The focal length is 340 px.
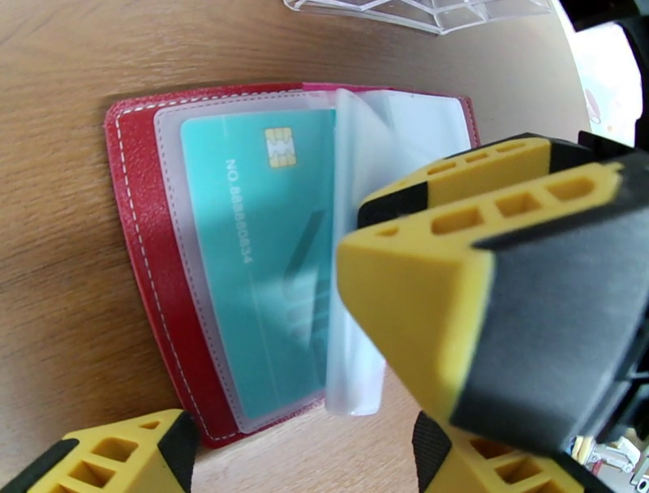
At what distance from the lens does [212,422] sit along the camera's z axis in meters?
0.091

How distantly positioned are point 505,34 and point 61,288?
0.287 m

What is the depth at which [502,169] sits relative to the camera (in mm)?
74

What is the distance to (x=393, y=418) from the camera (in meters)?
0.135

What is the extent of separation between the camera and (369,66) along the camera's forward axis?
11.1 centimetres

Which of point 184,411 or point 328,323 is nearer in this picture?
point 184,411

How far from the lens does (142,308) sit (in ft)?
0.265

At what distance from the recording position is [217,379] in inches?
3.59

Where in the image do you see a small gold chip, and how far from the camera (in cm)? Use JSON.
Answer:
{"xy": [280, 148], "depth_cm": 9.4}

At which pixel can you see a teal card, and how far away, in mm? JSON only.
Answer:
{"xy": [243, 267], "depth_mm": 92}

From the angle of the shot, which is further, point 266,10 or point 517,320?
point 266,10

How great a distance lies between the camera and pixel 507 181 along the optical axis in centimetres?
7.4

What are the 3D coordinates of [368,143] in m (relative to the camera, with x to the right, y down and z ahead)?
(0.019, -0.036, 0.106)

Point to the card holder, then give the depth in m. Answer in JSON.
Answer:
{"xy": [134, 243], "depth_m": 0.076}

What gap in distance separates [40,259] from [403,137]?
0.123m

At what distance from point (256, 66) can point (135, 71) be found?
0.036 m

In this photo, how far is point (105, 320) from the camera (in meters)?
0.075

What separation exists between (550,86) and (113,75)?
1.109 feet

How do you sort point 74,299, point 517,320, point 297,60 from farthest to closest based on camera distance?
point 297,60 → point 74,299 → point 517,320

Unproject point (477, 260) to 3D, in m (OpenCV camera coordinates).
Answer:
(0.022, 0.001, 0.042)
